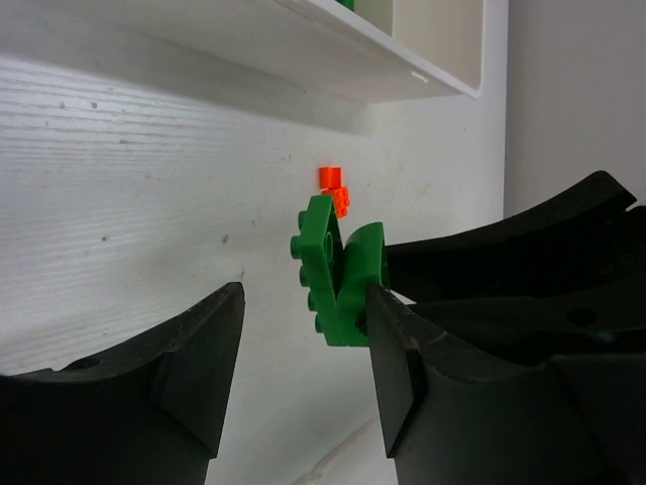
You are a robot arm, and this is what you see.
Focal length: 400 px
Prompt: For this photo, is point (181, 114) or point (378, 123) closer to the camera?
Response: point (181, 114)

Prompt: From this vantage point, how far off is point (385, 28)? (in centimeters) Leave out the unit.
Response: 24.9

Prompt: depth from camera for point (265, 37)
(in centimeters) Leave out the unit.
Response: 19.3

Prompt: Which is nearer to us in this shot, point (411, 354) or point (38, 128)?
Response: point (411, 354)

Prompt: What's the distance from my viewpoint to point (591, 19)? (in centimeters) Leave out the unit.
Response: 58.6

